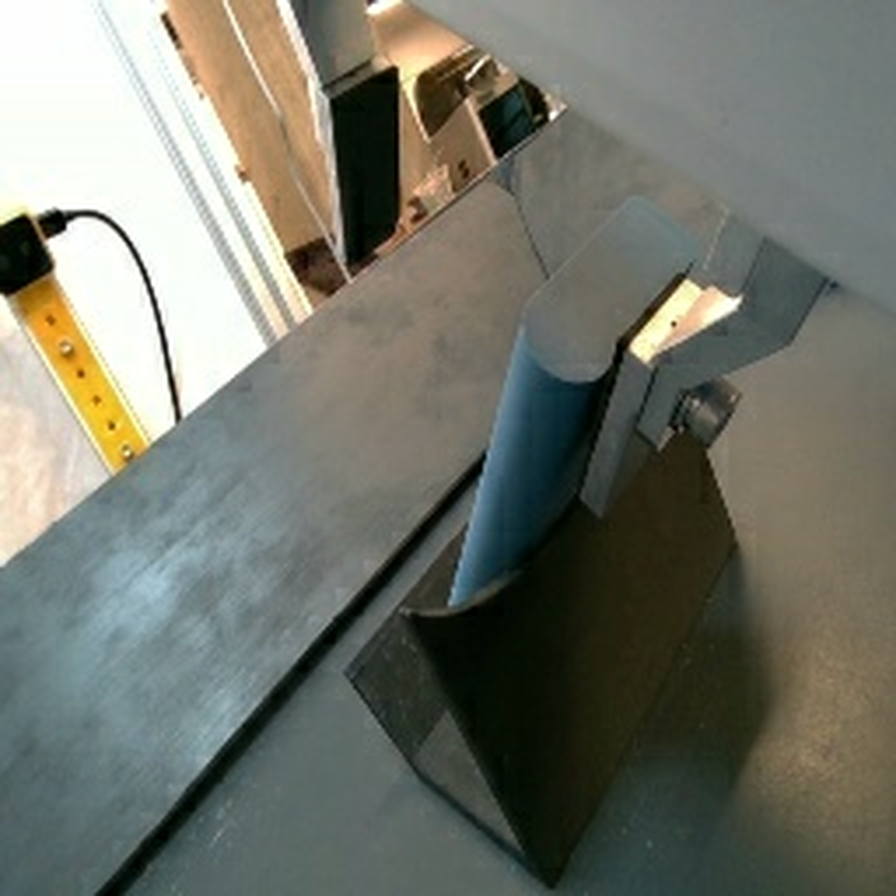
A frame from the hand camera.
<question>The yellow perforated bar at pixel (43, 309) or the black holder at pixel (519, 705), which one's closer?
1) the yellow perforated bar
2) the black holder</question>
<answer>2) the black holder</answer>
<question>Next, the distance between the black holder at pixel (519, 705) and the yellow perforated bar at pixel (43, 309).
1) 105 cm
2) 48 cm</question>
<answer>2) 48 cm</answer>
